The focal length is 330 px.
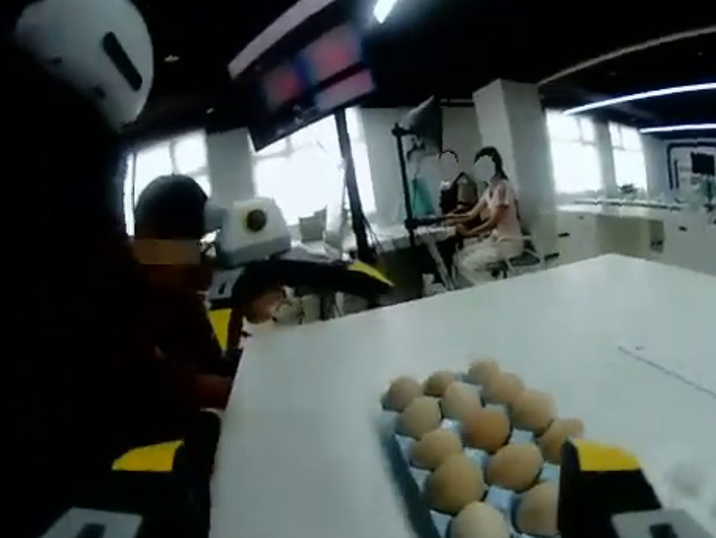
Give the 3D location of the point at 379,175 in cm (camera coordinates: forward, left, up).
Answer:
(458.3, -29.2, 134.0)

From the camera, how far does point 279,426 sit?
1.105 feet

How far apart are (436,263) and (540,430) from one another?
84.79 inches

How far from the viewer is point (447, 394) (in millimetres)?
247

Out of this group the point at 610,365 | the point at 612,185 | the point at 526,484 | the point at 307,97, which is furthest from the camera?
the point at 612,185

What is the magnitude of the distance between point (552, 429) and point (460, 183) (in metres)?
2.608

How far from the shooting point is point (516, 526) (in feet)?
0.418

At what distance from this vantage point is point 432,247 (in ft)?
7.378

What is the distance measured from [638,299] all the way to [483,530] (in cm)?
59.9

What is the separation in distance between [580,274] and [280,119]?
0.885 metres

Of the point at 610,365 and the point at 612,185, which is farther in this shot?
the point at 612,185

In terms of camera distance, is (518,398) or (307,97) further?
(307,97)

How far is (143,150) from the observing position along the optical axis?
11.650 ft

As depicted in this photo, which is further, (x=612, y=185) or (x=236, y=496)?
(x=612, y=185)

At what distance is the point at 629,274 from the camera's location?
0.614m

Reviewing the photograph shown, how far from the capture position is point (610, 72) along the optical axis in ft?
9.449

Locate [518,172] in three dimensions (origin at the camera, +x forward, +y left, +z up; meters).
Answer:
(3.751, -2.037, 1.278)

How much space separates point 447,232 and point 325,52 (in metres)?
1.740

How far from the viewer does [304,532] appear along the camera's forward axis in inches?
7.32

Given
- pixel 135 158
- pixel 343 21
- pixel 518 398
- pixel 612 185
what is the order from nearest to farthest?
pixel 518 398
pixel 343 21
pixel 135 158
pixel 612 185

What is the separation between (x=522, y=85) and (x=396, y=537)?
4.896 m

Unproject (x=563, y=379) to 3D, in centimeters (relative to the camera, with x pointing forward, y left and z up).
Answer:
(31.7, -24.3, -12.7)

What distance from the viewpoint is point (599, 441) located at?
0.205m
